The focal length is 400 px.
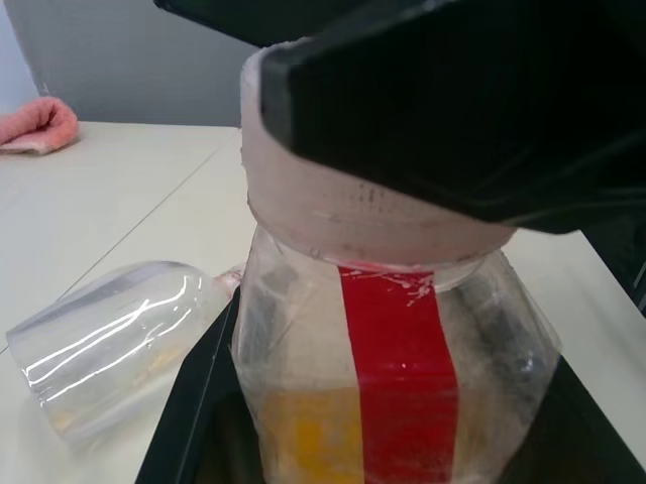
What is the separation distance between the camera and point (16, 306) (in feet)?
0.88

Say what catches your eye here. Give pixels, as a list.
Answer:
- wine glass (111, 349)
- bottle (394, 342)

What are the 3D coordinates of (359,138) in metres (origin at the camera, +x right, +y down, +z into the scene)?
(0.006, -0.016, 0.060)

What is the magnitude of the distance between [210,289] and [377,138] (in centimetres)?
16.0

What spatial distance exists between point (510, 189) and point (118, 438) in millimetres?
197

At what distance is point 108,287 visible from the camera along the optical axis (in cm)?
18.9

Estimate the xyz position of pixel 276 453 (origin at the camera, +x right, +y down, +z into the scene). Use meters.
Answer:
(-0.007, 0.033, 0.062)

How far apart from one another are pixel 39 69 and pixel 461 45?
2.751 ft

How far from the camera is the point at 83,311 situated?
0.18 metres

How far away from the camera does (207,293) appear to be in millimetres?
200

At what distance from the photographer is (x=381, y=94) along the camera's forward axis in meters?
0.06

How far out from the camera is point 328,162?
0.209 ft

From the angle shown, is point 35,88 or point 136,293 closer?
point 136,293

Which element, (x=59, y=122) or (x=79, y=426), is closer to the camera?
(x=79, y=426)

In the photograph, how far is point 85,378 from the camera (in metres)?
0.18

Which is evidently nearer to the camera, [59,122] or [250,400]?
[250,400]

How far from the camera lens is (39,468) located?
17.0 centimetres
